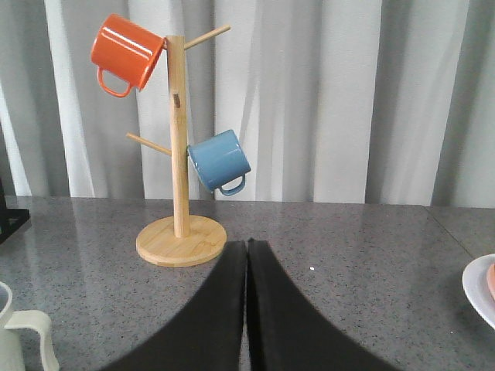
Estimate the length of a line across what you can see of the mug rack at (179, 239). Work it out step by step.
Actual span ≈ 29.3 cm
Opposite edges: (175, 267), (179, 36)
Apparent span = √((179 − 175)² + (267 − 36)²) = 231 px
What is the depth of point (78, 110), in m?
0.636
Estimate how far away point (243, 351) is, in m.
0.100
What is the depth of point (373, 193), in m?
0.724
